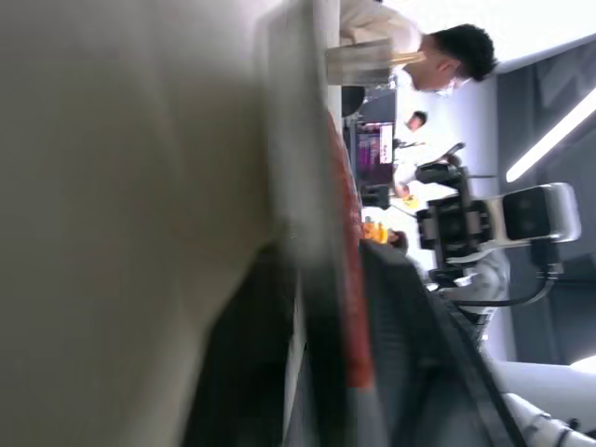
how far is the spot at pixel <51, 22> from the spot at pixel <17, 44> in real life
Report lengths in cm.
0.8

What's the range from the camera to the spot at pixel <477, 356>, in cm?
6.3

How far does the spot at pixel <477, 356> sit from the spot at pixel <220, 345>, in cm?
4.5

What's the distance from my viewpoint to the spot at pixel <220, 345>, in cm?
6.5

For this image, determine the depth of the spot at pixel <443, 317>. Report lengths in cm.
6.5

